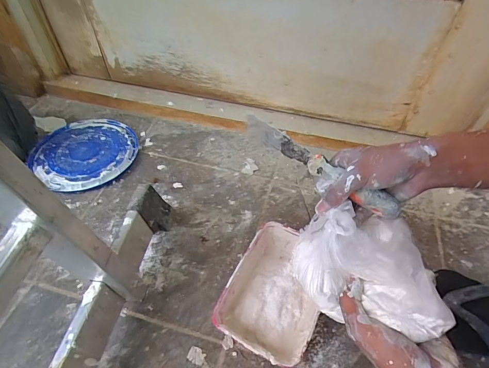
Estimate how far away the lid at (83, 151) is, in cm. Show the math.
Opposite edges: (37, 177), (132, 129)
Physical span across the line of sight ≈ 21.8 cm
Span in the image = √((132 - 37)² + (177 - 129)²) = 106 px
Focal length ≈ 300 px
Depth = focal length × physical span / span in the image = 300 × 21.8 / 106 = 61.7 cm
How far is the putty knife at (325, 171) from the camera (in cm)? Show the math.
Opposite edges: (248, 126), (399, 214)
Physical span across the line of sight ≈ 20.9 cm
Span in the image = √((399 - 248)² + (214 - 126)²) = 175 px
Depth = focal length × physical span / span in the image = 300 × 20.9 / 175 = 35.8 cm
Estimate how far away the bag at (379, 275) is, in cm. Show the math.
Opposite edges: (346, 201), (420, 342)
Physical span across the line of sight ≈ 16.5 cm
Span in the image = √((420 - 346)² + (342 - 201)²) = 159 px
Depth = focal length × physical span / span in the image = 300 × 16.5 / 159 = 31.1 cm
